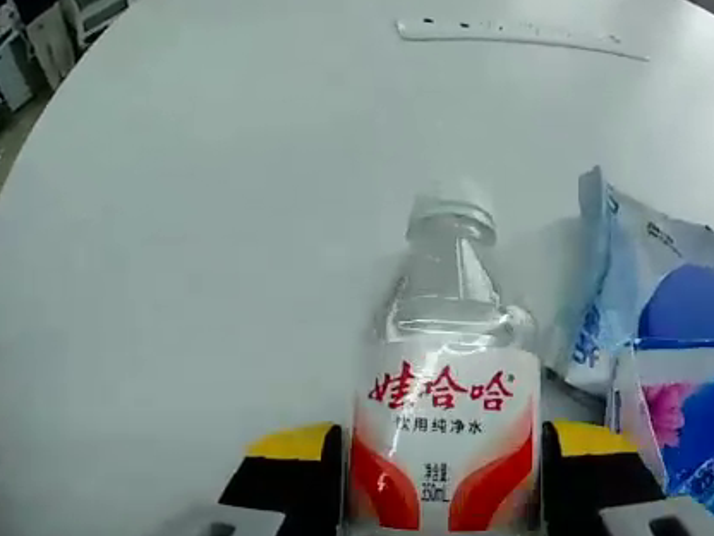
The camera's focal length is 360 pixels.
Q1. How much distance separates the camera from the surface at 225,365? I need it in cm. Reply in plain English.
A1. Roughly 14.5 centimeters.

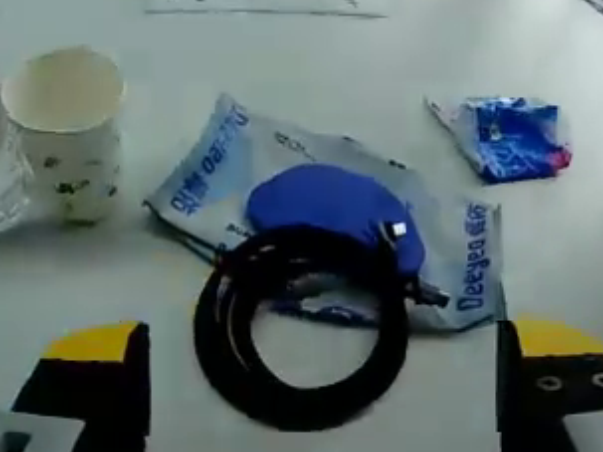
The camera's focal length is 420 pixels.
Q2. How much distance separates the camera from the surface at 536,84? I need it in cm. Reply in plain English.
A2. Roughly 45.3 centimeters.

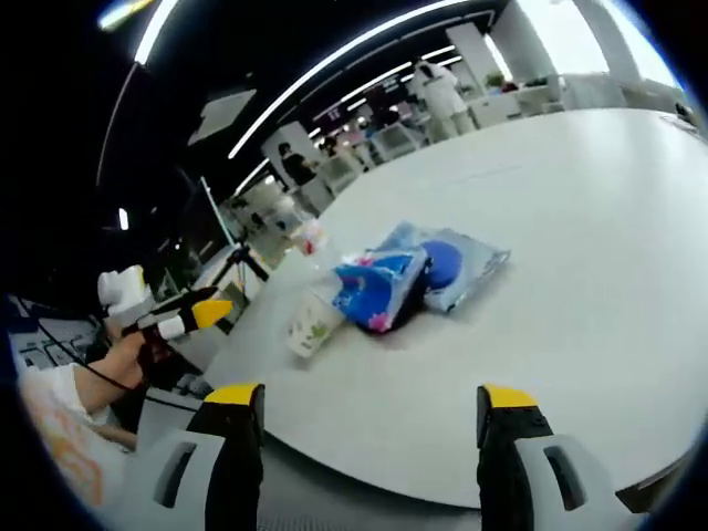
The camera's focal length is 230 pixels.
Q3. How much distance separates the camera from the cup at 311,323? I need it in cm. Reply in plain English.
A3. Roughly 29.3 centimeters.

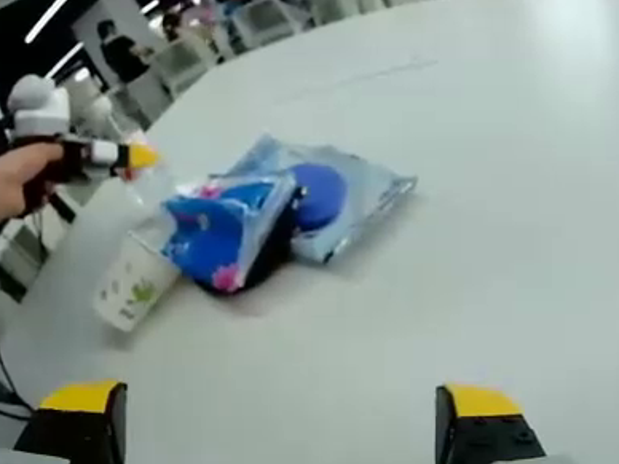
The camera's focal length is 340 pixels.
Q4. How much distance separates the camera from the surface at 106,402? I need it in cm. Reply in plain English.
A4. Roughly 7.4 centimeters.

